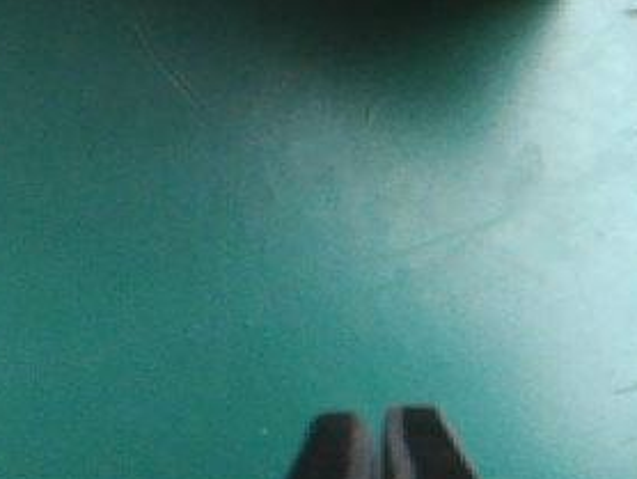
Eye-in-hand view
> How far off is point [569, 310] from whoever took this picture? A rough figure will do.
7 inches.
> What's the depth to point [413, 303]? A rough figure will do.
7 inches.
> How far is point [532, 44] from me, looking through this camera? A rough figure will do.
7 inches.
